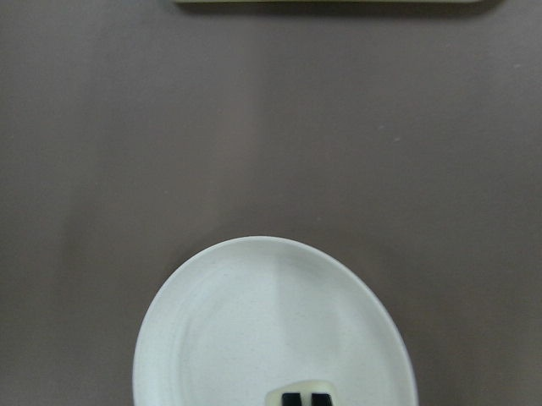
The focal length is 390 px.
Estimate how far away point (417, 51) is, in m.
0.282
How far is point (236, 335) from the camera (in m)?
0.295
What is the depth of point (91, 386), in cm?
33.9
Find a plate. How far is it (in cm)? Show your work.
Location: (260, 315)
Opposite edges: (275, 238), (275, 389)
Size in pixels = 389 − 238 = 151 px
Actual size ≈ 11.0 cm
Distance = focal length × actual size ÷ size in pixels = 390 × 11.0 ÷ 151 = 28.4 cm
